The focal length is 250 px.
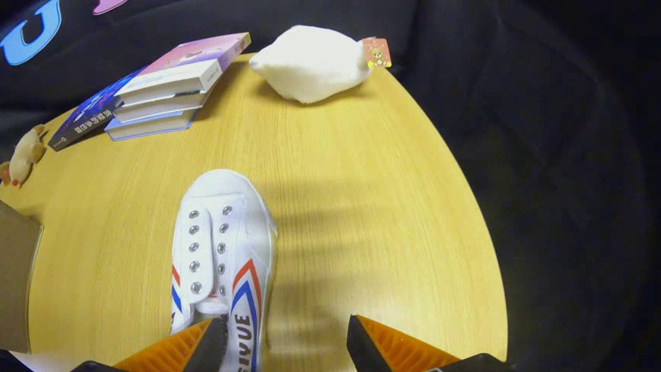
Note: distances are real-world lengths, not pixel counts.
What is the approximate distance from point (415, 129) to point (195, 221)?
0.307 meters

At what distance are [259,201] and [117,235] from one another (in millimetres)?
192

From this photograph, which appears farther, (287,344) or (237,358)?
(287,344)

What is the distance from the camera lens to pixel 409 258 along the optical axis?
0.215 metres

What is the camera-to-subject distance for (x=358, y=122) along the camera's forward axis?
343 mm

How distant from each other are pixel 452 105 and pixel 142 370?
903 mm

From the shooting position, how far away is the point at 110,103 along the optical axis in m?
0.290

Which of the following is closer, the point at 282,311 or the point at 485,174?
the point at 282,311

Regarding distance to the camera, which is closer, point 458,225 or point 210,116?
point 458,225

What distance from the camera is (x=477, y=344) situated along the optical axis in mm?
156

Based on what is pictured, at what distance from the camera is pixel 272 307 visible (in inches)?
7.16

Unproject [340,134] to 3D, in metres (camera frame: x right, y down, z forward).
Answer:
(0.014, -0.077, 0.324)

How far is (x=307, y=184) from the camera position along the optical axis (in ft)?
0.878

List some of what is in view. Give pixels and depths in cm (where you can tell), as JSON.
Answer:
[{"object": "white plush", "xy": [314, 60], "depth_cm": 29.9}, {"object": "small tan toy", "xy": [23, 156]}, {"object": "white sheet", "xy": [46, 362]}, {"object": "round wooden worktop", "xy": [387, 245], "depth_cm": 22.4}]

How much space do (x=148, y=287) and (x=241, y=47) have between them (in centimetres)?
48.0

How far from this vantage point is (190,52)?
344 mm

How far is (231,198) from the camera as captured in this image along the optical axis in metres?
0.212

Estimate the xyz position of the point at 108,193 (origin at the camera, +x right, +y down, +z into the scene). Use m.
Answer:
(-0.308, -0.003, 0.254)
